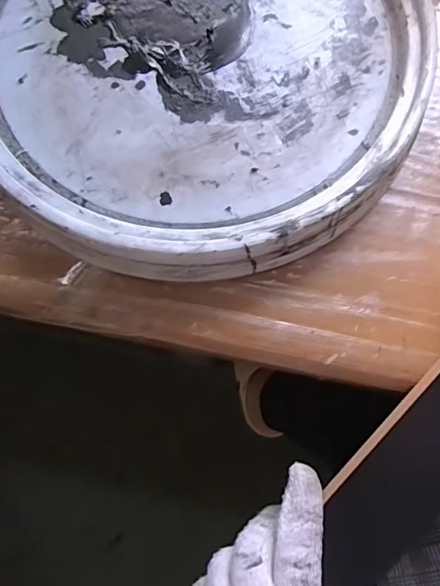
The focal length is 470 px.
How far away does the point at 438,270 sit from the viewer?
274mm

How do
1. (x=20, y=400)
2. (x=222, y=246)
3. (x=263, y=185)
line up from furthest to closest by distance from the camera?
1. (x=20, y=400)
2. (x=263, y=185)
3. (x=222, y=246)

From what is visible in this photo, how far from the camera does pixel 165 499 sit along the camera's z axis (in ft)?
3.918

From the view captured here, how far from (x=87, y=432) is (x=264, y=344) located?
95.5 cm

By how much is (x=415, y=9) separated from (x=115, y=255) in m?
0.238

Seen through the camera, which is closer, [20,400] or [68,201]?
[68,201]

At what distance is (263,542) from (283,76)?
26.8cm

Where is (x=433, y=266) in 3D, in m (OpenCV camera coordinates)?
(0.128, -0.016, 0.275)

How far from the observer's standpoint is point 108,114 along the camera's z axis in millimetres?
281

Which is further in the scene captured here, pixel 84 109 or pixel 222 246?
pixel 84 109

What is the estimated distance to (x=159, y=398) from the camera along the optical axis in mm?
1234

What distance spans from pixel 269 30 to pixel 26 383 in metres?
0.930

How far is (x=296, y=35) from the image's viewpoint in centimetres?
29.0

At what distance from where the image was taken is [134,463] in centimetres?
117.4

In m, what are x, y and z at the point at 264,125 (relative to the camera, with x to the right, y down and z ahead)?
(0.027, -0.101, 0.276)

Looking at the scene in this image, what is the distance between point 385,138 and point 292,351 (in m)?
0.133

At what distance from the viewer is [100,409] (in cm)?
115.3

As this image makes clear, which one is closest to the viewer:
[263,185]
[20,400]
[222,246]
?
[222,246]

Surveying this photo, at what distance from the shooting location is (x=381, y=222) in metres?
0.282

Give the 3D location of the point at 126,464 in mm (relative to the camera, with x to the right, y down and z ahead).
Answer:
(-221, 403, 1161)

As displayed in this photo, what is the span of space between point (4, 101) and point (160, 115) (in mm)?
97

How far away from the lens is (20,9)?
301 millimetres
